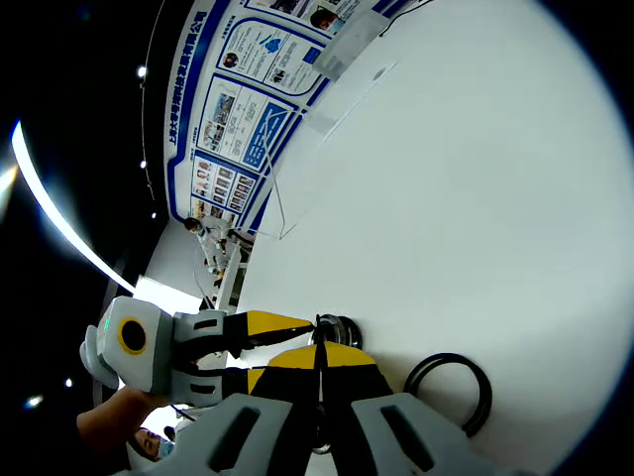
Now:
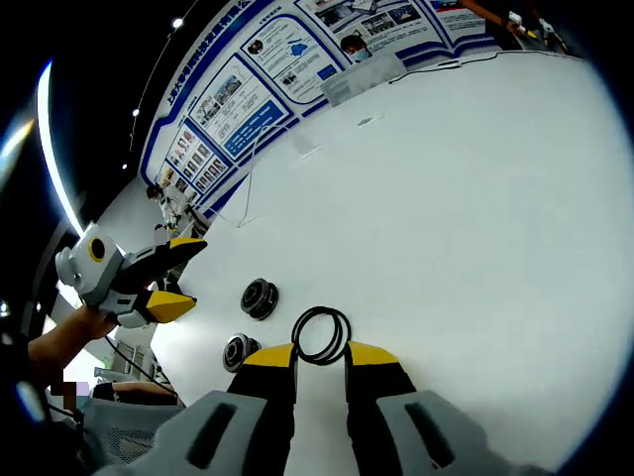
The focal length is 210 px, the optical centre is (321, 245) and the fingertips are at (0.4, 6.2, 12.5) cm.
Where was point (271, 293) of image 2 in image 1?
[351, 334]
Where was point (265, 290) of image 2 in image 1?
[340, 330]
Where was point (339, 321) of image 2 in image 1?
[483, 379]
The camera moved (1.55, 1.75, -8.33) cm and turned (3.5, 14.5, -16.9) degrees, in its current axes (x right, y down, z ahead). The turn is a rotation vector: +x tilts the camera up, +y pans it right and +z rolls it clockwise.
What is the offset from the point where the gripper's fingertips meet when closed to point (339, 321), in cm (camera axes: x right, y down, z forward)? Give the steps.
Same point in image 1: (483, 379)
Lens distortion: too large to triangulate
Depth by eye ≈ 14.5 cm
Right of the camera ≈ 1.3 cm
Down from the camera ≈ 5.5 cm
From the fingertips = (right, down, depth) − fingertips = (1.3, 5.5, 14.5) − (0.4, 6.2, 12.5) = (0.9, -0.7, 2.0) cm
Would the fingertips close on that exact spot? no
